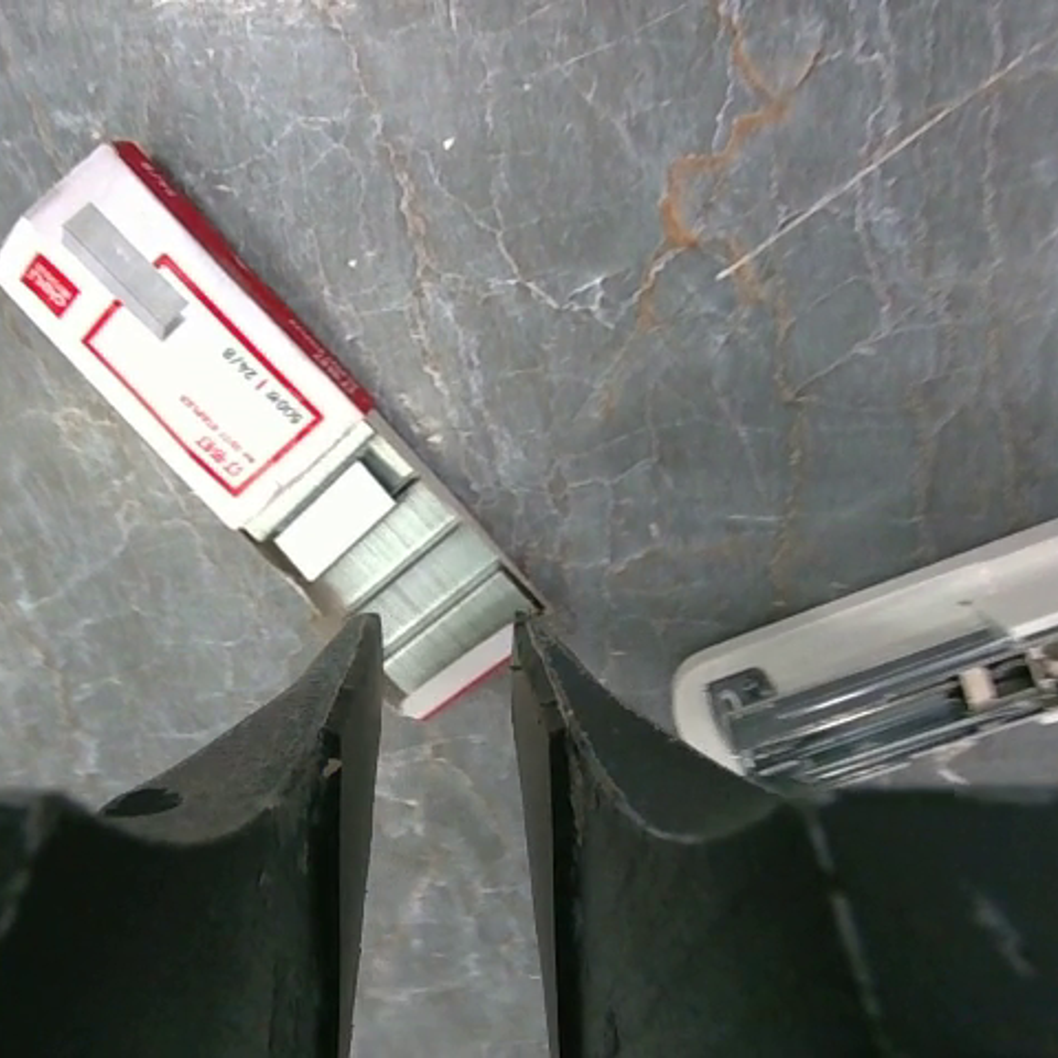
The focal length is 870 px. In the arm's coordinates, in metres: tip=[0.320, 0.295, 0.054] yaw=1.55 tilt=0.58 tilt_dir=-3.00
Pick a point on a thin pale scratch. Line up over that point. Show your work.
Thin pale scratch: pixel (953, 109)
Where the gripper would land: (463, 557)
Gap right in the image ~ 0.087 m
Gap up in the image ~ 0.087 m
Image right, in the arm's axes = (cos(yaw), sin(yaw)) = (cos(1.55), sin(1.55)) = (0.021, 1.000)
Image up, in the arm's axes = (-sin(yaw), cos(yaw)) = (-1.000, 0.021)
Move = gap right * image right + gap up * image up = 0.087 * (0.021, 1.000) + 0.087 * (-1.000, 0.021) = (-0.085, 0.089) m
New position = tip + move = (0.320, 0.295) + (-0.085, 0.089) = (0.235, 0.384) m
Length of the move = sqrt((-0.085)**2 + 0.089**2) = 0.123 m
Lined up before the move (within 0.02 m)? 0.123 >= 0.02, so no
